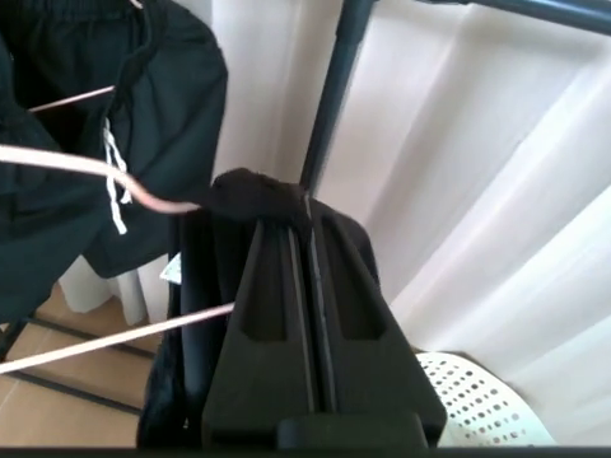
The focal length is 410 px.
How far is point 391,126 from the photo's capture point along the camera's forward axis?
26.34 inches

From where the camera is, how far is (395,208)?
78.8 cm

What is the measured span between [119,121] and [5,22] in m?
0.148

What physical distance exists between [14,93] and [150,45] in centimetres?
15.2

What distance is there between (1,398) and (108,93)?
1092mm

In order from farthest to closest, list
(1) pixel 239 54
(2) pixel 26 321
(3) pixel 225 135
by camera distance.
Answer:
(2) pixel 26 321 → (3) pixel 225 135 → (1) pixel 239 54

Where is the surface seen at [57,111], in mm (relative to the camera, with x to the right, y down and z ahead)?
(-292, -139, 465)

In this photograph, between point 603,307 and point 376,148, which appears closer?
point 376,148

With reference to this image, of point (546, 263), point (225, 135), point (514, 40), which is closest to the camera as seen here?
point (514, 40)

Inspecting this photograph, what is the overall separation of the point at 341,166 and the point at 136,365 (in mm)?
954

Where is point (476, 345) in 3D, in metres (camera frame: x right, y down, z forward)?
(0.426, 0.292, 1.081)

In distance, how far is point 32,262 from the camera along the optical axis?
0.560m

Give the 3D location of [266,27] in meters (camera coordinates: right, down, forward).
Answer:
(-0.053, -0.271, 0.556)

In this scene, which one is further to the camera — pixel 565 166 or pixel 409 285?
pixel 409 285

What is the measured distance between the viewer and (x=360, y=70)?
1.770 feet

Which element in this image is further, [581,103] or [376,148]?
[376,148]

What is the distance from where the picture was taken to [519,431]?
1097 mm

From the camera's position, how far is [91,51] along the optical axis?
0.479 meters

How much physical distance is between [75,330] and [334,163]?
1.063m

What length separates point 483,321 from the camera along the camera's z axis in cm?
95.7

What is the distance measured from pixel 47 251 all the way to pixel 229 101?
0.347 m

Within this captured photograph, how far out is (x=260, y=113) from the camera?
66.9cm

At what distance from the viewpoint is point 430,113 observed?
639 millimetres
